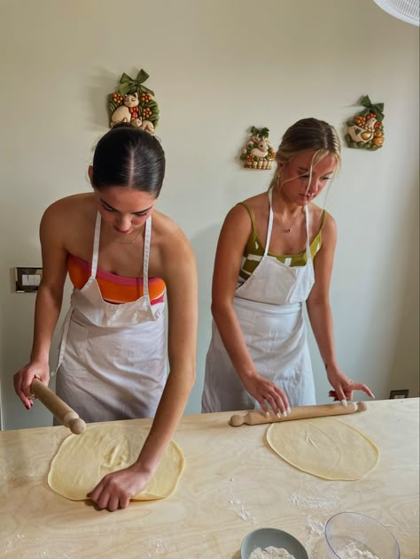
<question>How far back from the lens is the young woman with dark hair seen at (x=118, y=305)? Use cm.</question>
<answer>199.3cm</answer>
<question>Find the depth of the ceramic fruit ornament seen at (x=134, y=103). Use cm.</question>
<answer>242.1cm</answer>
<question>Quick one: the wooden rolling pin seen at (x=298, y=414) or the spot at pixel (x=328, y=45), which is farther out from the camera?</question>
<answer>the spot at pixel (x=328, y=45)</answer>
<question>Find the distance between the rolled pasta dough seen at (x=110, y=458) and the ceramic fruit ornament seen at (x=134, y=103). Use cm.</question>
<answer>126.2cm</answer>
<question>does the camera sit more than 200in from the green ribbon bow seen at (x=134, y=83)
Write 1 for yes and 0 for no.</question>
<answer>0</answer>
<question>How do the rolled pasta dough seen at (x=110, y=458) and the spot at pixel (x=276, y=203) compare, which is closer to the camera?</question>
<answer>the rolled pasta dough seen at (x=110, y=458)</answer>
